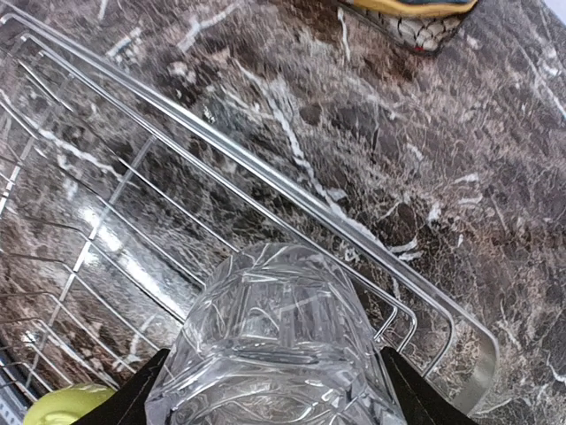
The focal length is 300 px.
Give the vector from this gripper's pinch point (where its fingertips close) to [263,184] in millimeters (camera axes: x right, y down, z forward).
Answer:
(-8, -71, 113)

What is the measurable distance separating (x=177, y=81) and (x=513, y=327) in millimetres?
345

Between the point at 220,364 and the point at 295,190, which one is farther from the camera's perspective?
the point at 295,190

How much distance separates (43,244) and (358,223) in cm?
26.5

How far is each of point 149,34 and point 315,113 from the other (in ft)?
0.529

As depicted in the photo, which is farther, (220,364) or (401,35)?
(401,35)

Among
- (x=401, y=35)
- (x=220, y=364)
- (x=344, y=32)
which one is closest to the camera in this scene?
(x=220, y=364)

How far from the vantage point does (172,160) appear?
211mm

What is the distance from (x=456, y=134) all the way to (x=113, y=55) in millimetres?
295

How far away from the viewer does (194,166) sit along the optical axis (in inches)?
8.28

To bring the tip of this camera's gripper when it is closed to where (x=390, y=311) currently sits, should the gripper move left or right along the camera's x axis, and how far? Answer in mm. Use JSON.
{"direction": "right", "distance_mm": 83}

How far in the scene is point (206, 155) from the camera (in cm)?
21.0

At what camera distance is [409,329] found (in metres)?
0.198

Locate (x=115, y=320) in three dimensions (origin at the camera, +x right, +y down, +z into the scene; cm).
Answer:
(-12.8, 8.6, 21.0)

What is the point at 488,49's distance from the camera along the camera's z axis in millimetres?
200

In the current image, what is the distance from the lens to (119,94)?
216 mm

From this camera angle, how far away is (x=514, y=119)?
0.646 ft

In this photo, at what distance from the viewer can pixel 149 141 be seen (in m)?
0.213

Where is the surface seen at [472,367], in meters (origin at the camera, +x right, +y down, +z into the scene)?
(0.165, 0.129, 0.192)

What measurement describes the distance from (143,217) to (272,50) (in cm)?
16.0

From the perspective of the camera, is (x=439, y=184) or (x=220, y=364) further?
(x=439, y=184)

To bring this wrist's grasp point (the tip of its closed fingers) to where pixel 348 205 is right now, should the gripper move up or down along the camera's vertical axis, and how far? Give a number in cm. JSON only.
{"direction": "up", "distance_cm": 5.7}

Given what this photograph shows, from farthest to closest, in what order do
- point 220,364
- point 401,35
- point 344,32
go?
point 344,32 → point 401,35 → point 220,364

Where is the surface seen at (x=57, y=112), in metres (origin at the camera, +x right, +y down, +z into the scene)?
(-0.200, -0.092, 0.220)

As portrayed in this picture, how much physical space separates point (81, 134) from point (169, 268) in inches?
5.49

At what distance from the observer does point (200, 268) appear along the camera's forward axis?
20.7cm

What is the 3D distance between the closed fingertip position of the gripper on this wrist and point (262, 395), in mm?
33
